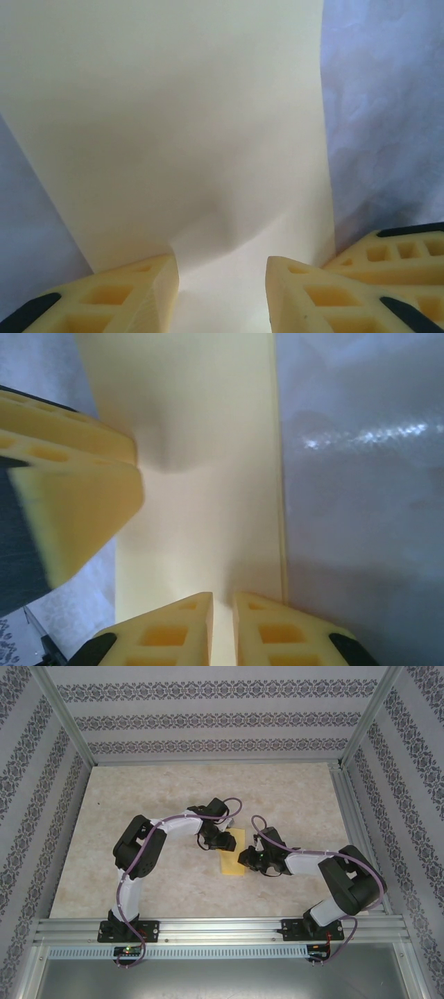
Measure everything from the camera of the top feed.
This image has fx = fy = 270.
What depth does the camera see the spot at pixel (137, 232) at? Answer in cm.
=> Maybe 8.2 centimetres.
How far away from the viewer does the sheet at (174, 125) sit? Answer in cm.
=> Depth: 7.7 centimetres.
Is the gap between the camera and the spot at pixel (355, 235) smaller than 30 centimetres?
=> yep
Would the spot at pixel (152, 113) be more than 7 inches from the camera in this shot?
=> nope
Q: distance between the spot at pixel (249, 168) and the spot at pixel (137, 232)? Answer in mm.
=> Close to 42 millimetres.
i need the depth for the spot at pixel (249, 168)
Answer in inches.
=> 3.7 inches or so.
